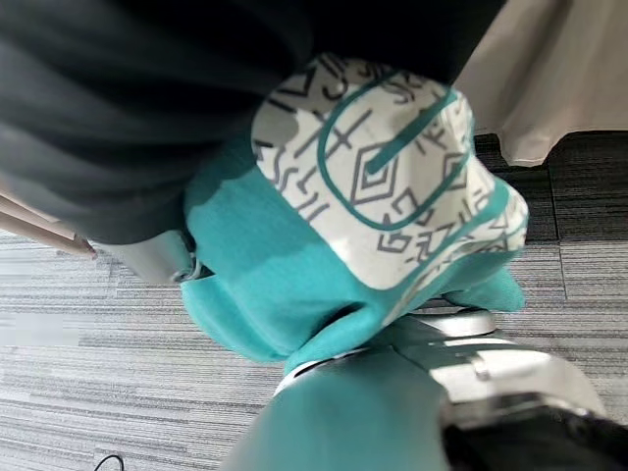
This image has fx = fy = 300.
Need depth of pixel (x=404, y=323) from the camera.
Pixel (x=404, y=323) has a depth from the camera of 147 millimetres.
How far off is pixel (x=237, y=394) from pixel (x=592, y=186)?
The vector from pixel (x=592, y=186) to pixel (x=237, y=394) has a length of 960 millimetres.
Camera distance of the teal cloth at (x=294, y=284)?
The camera sees the teal cloth at (x=294, y=284) at a depth of 91 millimetres.
